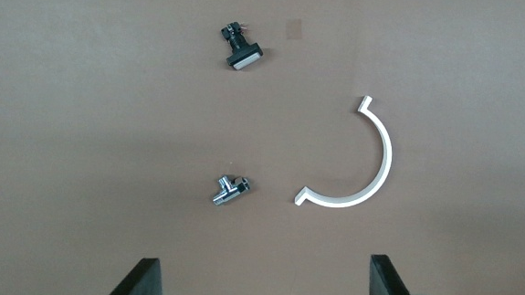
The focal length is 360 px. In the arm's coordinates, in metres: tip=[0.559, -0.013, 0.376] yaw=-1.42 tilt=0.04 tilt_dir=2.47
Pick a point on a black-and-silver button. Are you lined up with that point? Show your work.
Black-and-silver button: pixel (241, 49)
Where the gripper would land: (290, 143)
Offset right in the image ≈ -0.066 m
Offset up in the image ≈ 0.139 m
Image right, in the arm's axes = (cos(yaw), sin(yaw)) = (cos(-1.42), sin(-1.42)) = (0.150, -0.989)
Image up, in the arm's axes = (-sin(yaw), cos(yaw)) = (0.989, 0.150)
Move = offset right × image right + offset up × image up = -0.066 × (0.150, -0.989) + 0.139 × (0.989, 0.150) = (0.128, 0.086) m
Goal = tip + move = (0.559, -0.013) + (0.128, 0.086) = (0.687, 0.073) m
Length of the move = √(0.128² + 0.086²) = 0.154 m
Lined up (within 0.02 m)? 0.154 ≥ 0.02, so no
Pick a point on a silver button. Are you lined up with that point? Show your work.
Silver button: pixel (230, 192)
Where the gripper would land: (290, 143)
Offset right in the image ≈ -0.091 m
Offset up in the image ≈ -0.070 m
Image right, in the arm's axes = (cos(yaw), sin(yaw)) = (cos(-1.42), sin(-1.42)) = (0.150, -0.989)
Image up, in the arm's axes = (-sin(yaw), cos(yaw)) = (0.989, 0.150)
Move = offset right × image right + offset up × image up = -0.091 × (0.150, -0.989) + (-0.070) × (0.989, 0.150) = (-0.083, 0.079) m
Goal = tip + move = (0.559, -0.013) + (-0.083, 0.079) = (0.476, 0.066) m
Length of the move = √((-0.083)² + 0.079²) = 0.115 m
Lined up (within 0.02 m)? 0.115 ≥ 0.02, so no
